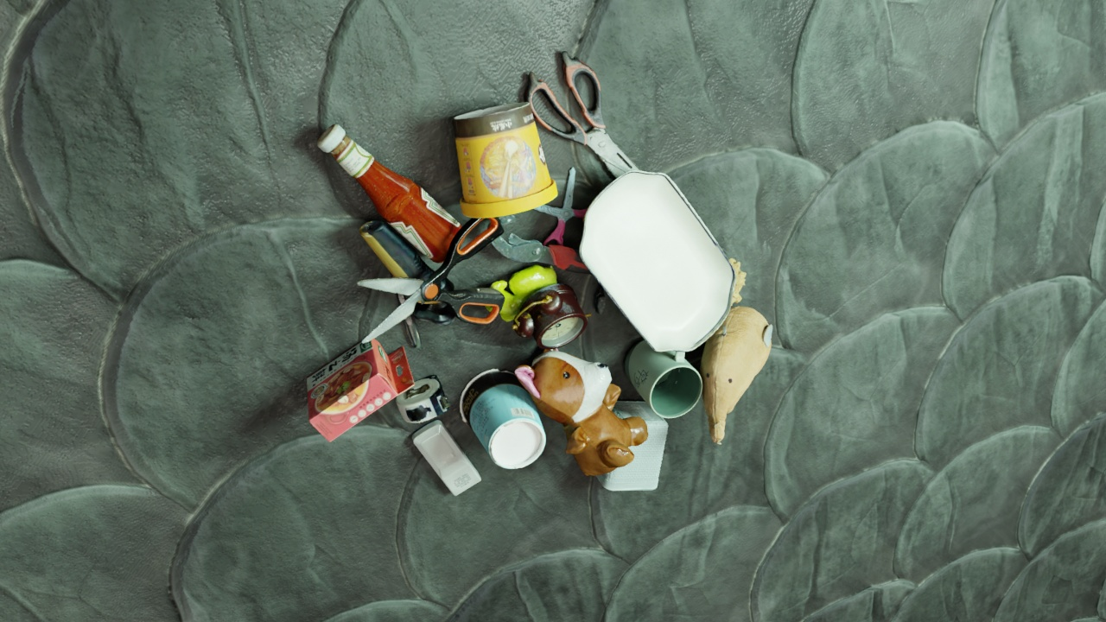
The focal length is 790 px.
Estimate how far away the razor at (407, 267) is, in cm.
99.0
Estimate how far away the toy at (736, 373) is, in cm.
114.3
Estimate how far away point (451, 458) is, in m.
1.136
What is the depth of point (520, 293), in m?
1.053
